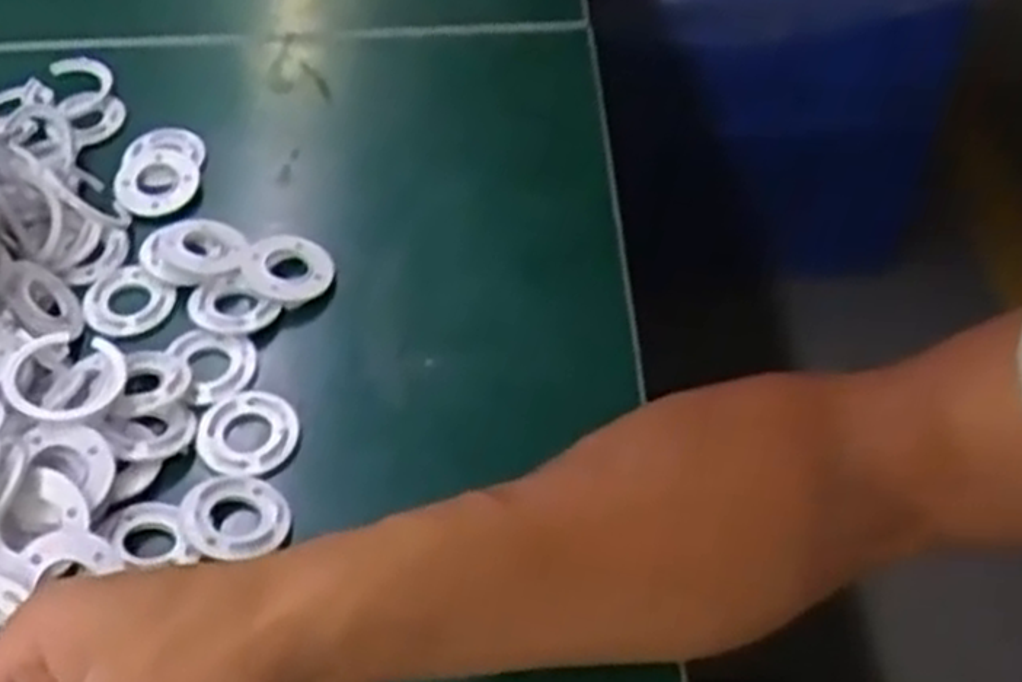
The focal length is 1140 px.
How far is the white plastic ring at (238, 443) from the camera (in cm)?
50.0
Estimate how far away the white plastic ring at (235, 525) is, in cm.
46.6
